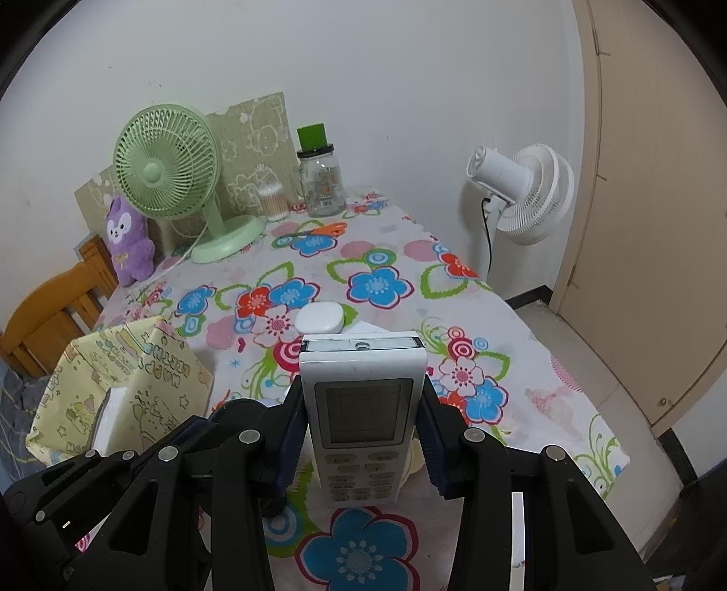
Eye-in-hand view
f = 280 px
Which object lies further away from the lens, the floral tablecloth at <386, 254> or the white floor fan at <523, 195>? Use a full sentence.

For the floral tablecloth at <386, 254> versus the white floor fan at <523, 195>, the deeper object is the white floor fan.

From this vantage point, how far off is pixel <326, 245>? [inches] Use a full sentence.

The estimated depth of pixel <326, 245> from the camera is 17 inches.

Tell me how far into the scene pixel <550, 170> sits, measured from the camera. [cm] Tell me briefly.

Along the camera's viewing axis, pixel <550, 170> is 48 centimetres out.

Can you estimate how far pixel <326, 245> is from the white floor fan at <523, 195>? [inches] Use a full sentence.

The white floor fan at <523, 195> and pixel <326, 245> sit about 20 inches from each other.

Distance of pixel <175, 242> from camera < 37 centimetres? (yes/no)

no

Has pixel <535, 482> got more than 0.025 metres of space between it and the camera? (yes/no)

yes

